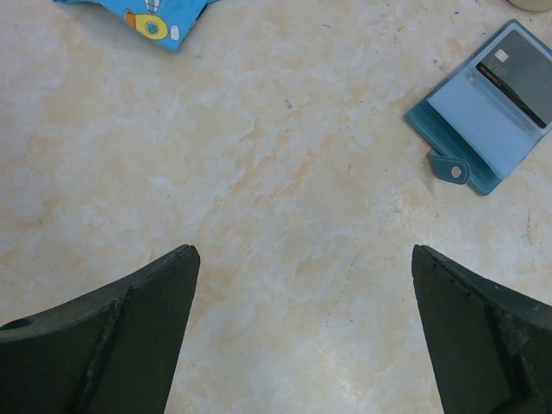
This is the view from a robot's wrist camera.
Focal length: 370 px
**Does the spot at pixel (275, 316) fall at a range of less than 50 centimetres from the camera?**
yes

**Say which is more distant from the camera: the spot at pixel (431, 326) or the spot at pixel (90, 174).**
The spot at pixel (90, 174) is the more distant one.

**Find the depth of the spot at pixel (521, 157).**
That's 31 centimetres.

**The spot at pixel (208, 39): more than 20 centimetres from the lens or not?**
yes

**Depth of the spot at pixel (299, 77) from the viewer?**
Somewhere near 35 centimetres.

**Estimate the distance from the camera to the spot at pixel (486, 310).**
It's about 8 centimetres away.

